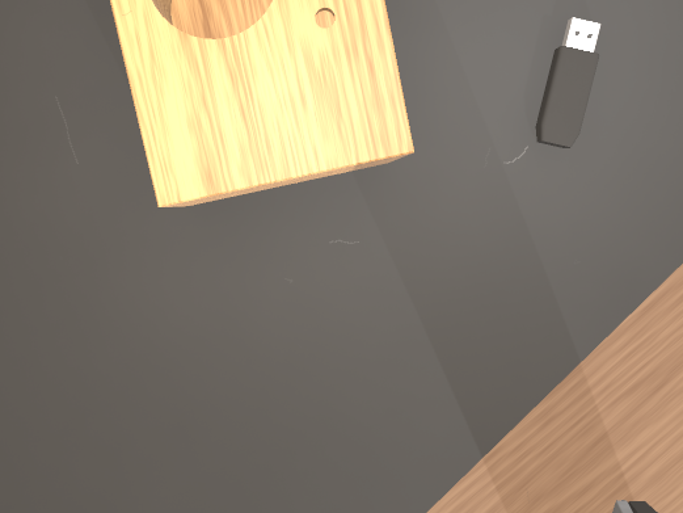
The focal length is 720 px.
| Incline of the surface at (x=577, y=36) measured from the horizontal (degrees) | 0 |
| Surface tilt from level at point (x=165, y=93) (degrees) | 0 |
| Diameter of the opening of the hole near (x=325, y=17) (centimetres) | 0.6 |
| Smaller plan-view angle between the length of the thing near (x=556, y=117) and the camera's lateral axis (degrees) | 77 |
